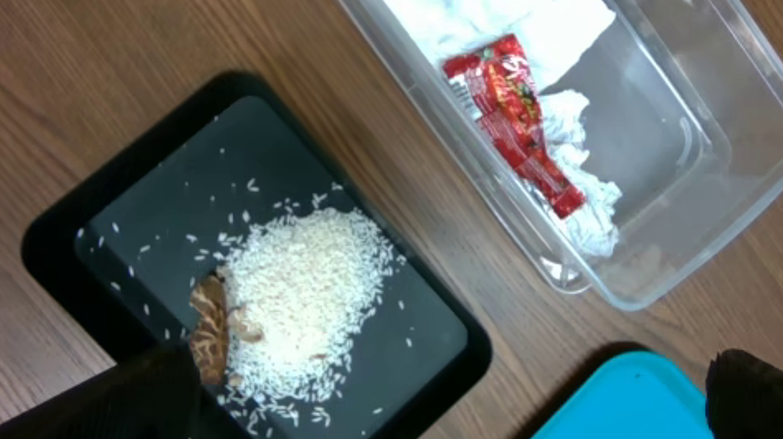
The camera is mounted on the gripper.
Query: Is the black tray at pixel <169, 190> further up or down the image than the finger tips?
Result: Up.
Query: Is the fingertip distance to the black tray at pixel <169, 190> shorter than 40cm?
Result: Yes.
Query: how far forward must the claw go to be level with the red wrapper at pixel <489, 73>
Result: Roughly 0.302m.
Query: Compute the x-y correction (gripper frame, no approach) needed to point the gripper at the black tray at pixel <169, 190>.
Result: Left 0.203m and down 0.098m.
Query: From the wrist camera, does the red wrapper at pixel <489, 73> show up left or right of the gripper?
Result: Right.
